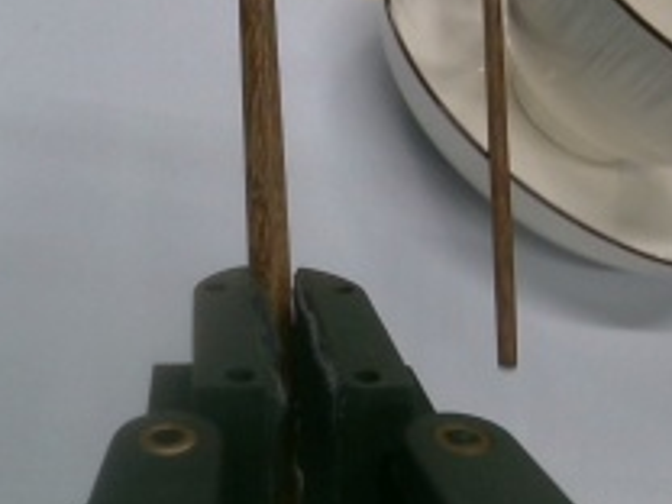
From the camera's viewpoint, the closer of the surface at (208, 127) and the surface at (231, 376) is the surface at (231, 376).
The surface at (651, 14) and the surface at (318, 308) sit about 27 centimeters from each other.
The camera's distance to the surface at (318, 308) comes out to 10 centimeters.
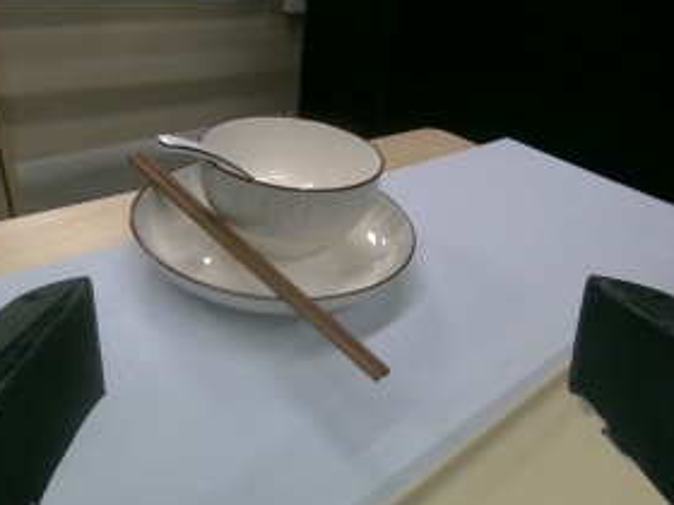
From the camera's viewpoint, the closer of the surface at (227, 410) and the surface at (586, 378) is the surface at (586, 378).
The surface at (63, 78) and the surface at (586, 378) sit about 160 centimeters from each other.
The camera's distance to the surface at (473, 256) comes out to 39 centimeters.
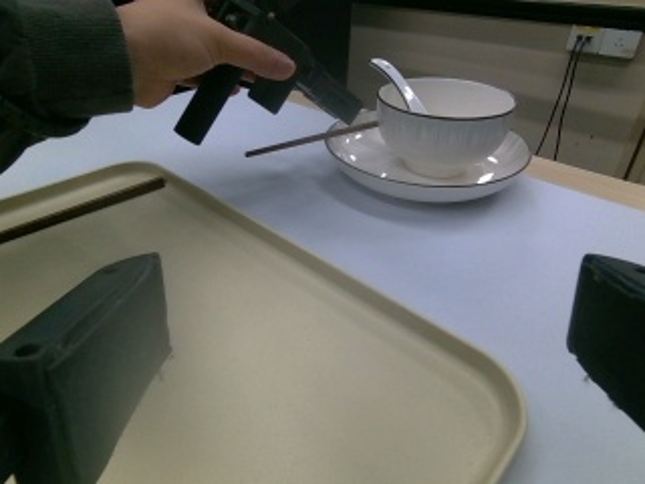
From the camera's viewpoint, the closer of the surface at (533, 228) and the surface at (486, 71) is the surface at (533, 228).
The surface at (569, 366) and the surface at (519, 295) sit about 6 centimeters from each other.
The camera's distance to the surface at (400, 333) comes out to 24 centimeters.
